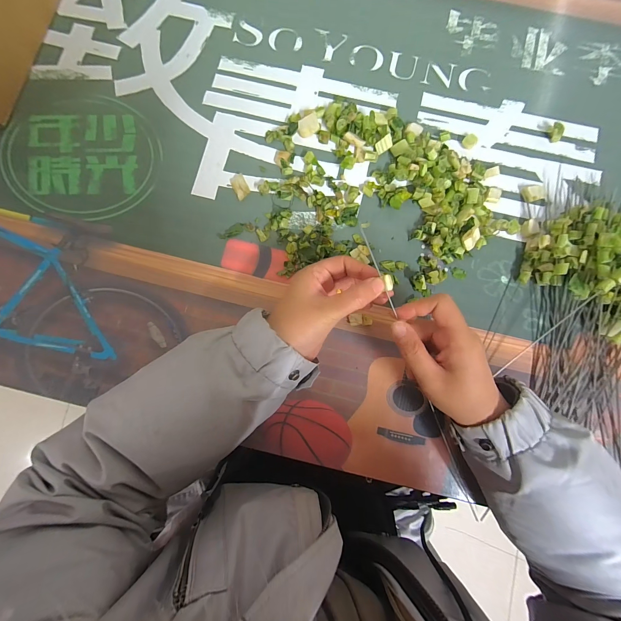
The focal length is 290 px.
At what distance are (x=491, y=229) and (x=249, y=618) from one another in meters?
0.380

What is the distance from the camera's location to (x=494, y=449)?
8.82 inches

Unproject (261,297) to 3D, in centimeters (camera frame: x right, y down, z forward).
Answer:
(-5.4, -1.4, 31.8)

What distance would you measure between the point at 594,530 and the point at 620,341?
18.6cm

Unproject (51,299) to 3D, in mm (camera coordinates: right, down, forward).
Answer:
(-293, -12, 326)

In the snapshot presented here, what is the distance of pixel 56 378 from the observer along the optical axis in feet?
1.017

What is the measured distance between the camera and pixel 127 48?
0.365m

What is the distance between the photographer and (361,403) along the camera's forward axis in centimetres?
30.4

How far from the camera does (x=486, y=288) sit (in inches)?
12.65

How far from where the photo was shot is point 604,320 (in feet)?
0.938

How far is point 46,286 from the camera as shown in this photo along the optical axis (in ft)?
1.073

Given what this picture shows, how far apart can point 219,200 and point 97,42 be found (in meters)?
0.264

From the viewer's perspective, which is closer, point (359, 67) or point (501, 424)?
point (501, 424)

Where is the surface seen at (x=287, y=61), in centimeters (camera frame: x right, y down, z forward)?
(-2.9, -30.7, 36.0)

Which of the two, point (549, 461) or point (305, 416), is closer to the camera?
point (549, 461)

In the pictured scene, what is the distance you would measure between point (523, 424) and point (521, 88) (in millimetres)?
387

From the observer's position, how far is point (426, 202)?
32.7 cm

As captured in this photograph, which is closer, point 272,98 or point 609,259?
point 609,259

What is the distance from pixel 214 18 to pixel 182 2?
0.047 metres

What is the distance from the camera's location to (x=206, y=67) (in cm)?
36.2

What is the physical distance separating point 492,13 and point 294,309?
45.5 centimetres

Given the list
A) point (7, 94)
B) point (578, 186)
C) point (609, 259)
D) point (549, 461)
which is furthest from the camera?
point (7, 94)

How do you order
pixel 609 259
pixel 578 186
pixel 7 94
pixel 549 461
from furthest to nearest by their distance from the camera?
pixel 7 94, pixel 578 186, pixel 609 259, pixel 549 461
